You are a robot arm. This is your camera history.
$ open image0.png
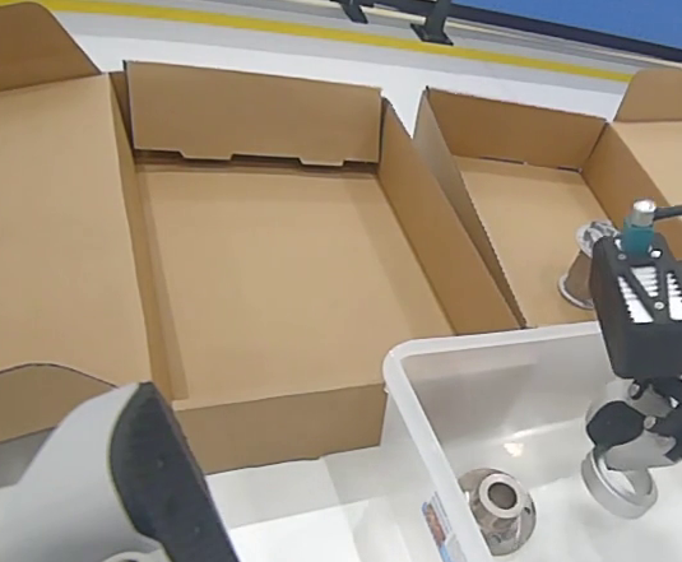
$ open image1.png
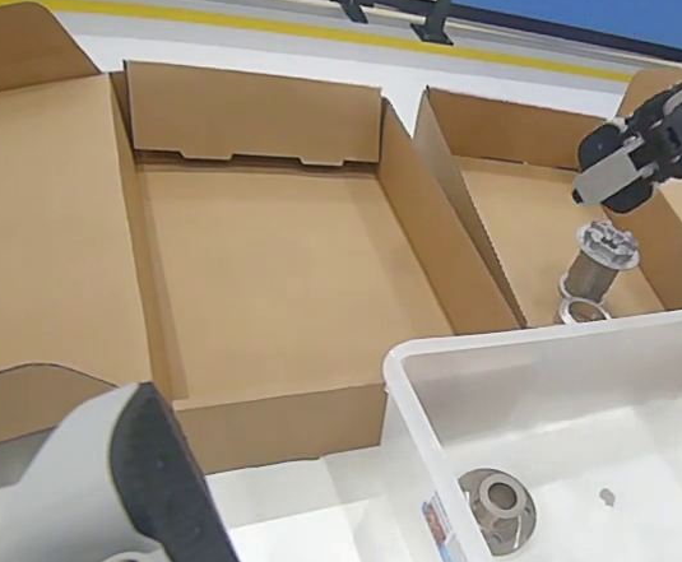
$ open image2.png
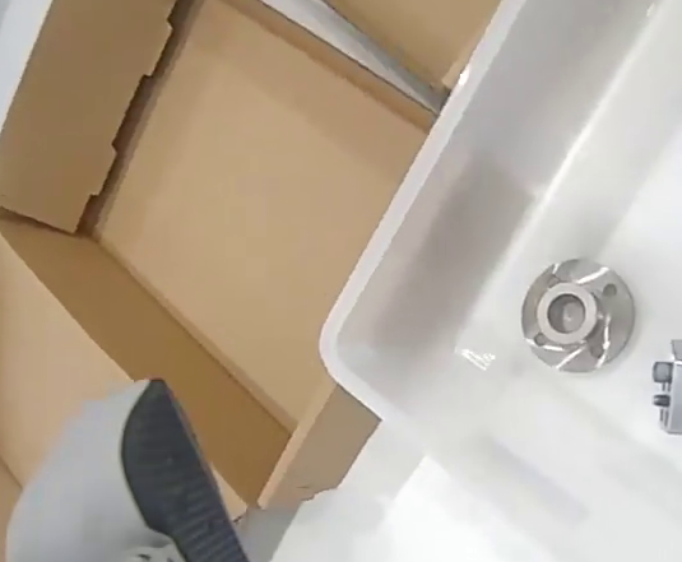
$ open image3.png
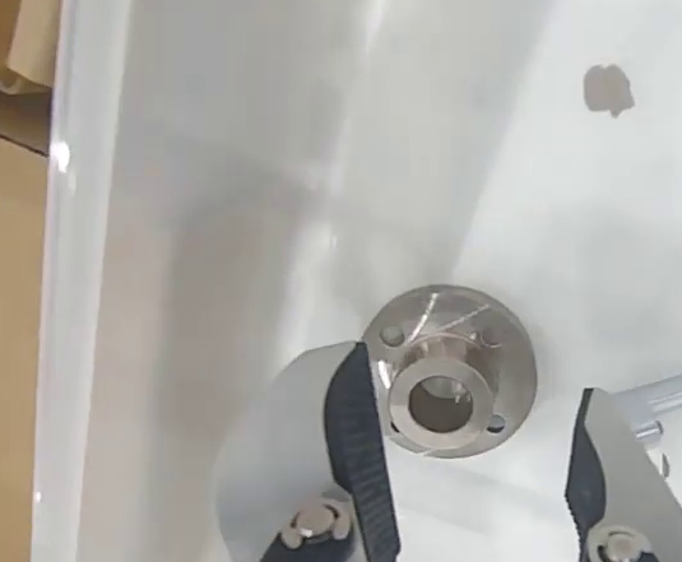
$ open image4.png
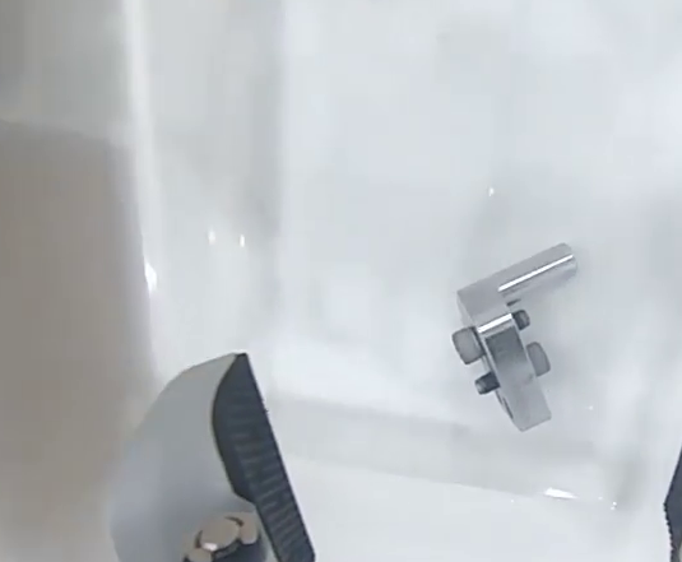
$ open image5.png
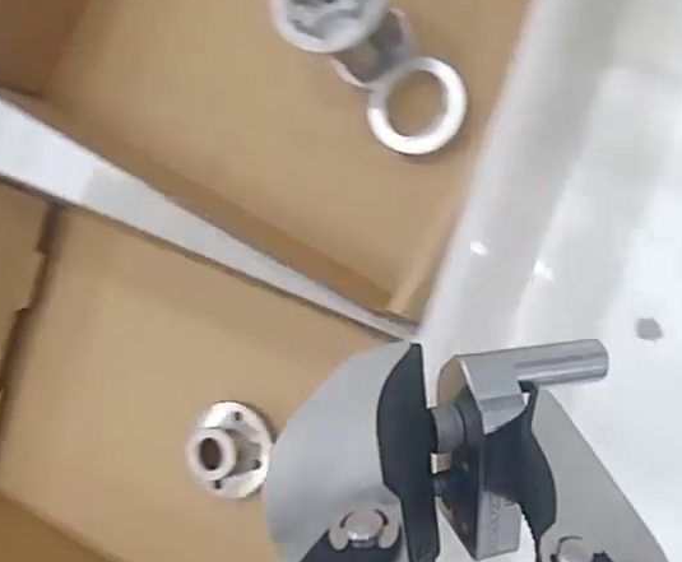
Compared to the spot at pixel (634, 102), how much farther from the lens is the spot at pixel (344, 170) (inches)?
Approx. 2.0 inches.
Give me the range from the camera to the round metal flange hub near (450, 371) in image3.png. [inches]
Approx. 6.5 inches.
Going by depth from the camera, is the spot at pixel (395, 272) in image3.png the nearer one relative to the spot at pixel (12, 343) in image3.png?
Yes.
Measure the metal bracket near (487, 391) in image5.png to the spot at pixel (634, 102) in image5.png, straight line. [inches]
Approx. 9.1 inches.
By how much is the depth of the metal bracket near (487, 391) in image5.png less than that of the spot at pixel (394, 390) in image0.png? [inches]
7.2 inches.
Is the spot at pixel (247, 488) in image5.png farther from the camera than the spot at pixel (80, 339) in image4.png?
Yes.
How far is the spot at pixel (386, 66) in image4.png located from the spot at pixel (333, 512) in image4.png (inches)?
Approx. 5.7 inches.
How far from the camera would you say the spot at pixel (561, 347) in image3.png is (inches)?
Approx. 6.9 inches.
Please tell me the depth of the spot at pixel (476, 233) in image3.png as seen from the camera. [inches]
Approx. 6.7 inches.
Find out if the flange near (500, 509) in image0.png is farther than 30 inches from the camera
No.
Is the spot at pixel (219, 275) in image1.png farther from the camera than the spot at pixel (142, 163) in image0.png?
No.
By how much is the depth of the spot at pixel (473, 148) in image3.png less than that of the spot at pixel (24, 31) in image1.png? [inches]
12.9 inches.
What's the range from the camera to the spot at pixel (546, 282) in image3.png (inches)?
Approx. 6.7 inches.
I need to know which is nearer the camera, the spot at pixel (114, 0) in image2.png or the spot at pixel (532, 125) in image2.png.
The spot at pixel (532, 125) in image2.png.
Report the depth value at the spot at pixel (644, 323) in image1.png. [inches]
Approx. 14.4 inches.
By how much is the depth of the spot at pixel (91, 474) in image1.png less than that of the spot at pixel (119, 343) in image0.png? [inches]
9.5 inches.
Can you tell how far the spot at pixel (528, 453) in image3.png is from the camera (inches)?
Approx. 7.4 inches.
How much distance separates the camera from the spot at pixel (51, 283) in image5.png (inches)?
Approx. 16.3 inches.
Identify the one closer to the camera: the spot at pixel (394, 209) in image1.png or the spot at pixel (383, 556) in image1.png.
The spot at pixel (383, 556) in image1.png.
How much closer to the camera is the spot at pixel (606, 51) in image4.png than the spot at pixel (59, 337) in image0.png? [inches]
7.2 inches.
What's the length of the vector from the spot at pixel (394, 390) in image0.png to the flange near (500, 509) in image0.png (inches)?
Approx. 4.3 inches.
